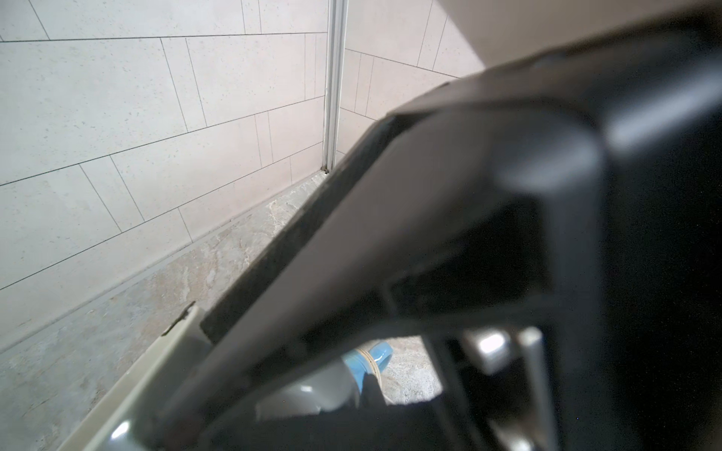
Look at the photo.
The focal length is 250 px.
Need depth of the spot at (234, 111) from the camera.
[1] 515 mm [2] 1041 mm
[1] 515 mm
Find the distance between the spot at (320, 39) and the camera.
[1] 889 mm [2] 613 mm [3] 1287 mm [4] 423 mm
[2] 613 mm
The spot at (300, 117) vs the spot at (96, 31): is the first one farther from the camera?
[1] Yes [2] No
[1] Yes
the camera and the spot at (430, 27) more than 200 mm apart?
[1] No [2] Yes
[2] Yes
From the camera's point of view, is the spot at (217, 130) more than 300 mm away?
[1] No [2] Yes
[2] Yes
what is distance of the spot at (221, 24) to the camera
[1] 757 mm [2] 430 mm [3] 2343 mm [4] 1332 mm
[2] 430 mm
